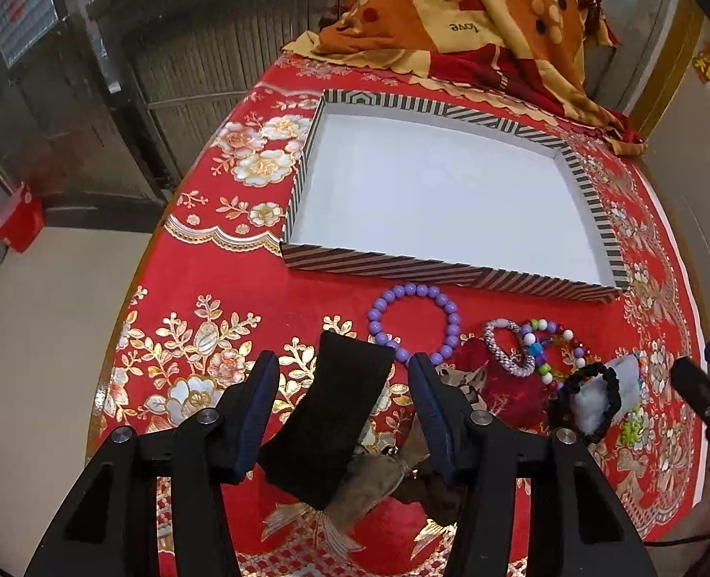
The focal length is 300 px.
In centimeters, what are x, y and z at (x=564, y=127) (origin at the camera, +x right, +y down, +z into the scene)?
(38.1, -28.9, 39.4)

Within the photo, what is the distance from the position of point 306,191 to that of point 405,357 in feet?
0.555

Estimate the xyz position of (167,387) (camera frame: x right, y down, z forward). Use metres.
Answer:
(-0.140, 0.075, 0.188)

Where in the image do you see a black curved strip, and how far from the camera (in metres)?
(336,418), 0.163 metres

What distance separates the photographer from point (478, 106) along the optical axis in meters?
0.382

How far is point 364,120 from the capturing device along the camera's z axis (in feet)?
1.063

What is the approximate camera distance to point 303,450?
15.5 centimetres

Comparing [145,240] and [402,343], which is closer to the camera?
[402,343]

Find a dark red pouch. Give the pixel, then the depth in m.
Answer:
(508, 394), 0.183 m

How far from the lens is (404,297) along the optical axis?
23.0cm

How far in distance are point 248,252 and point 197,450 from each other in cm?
20.0

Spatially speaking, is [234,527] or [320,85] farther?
[320,85]

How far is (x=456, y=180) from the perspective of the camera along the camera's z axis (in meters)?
0.290

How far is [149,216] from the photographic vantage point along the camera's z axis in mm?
1213

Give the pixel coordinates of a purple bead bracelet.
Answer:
(376, 304)

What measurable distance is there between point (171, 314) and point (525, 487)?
0.312 m

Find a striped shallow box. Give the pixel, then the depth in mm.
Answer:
(444, 266), 206 mm

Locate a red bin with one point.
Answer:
(16, 216)

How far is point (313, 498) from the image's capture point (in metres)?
0.143

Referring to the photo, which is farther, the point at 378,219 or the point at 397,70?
the point at 397,70

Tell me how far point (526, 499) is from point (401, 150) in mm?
352

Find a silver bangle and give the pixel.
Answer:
(493, 347)

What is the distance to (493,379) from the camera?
18.6cm
